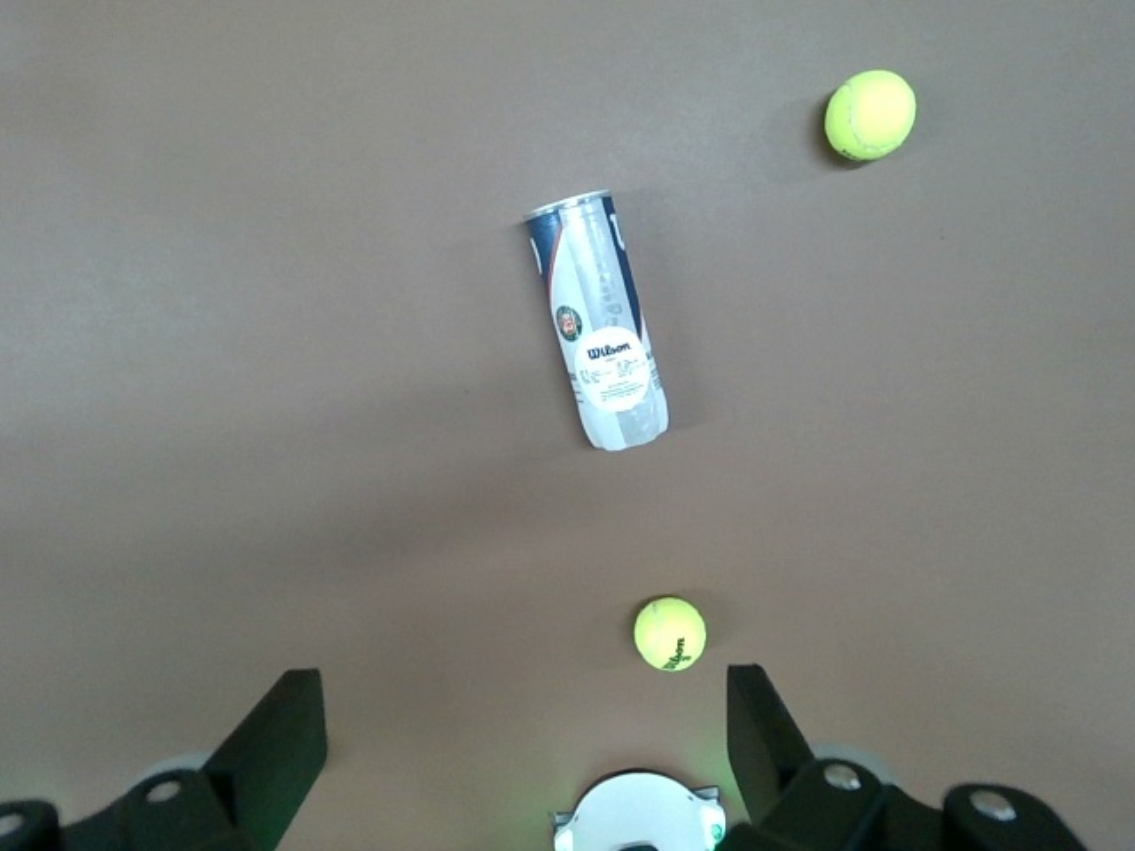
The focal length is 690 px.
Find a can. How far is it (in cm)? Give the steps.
Pixel: (577, 238)
Edge pixels: (565, 199), (632, 445)
Size in pixels = sqrt((632 - 565)^2 + (445 - 199)^2) = 255 px
True size ≈ 20.6 cm
Depth = focal length * true size / size in pixels = 690 * 20.6 / 255 = 55.7 cm
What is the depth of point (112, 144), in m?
0.583
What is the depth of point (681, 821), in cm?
70.2
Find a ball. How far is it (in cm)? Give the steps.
Pixel: (869, 119)
Edge pixels: (825, 115), (914, 115)
Size in pixels = 914 - 825 = 89 px
True size ≈ 6.6 cm
Depth = focal length * true size / size in pixels = 690 * 6.6 / 89 = 51.2 cm
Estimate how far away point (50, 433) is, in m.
0.650
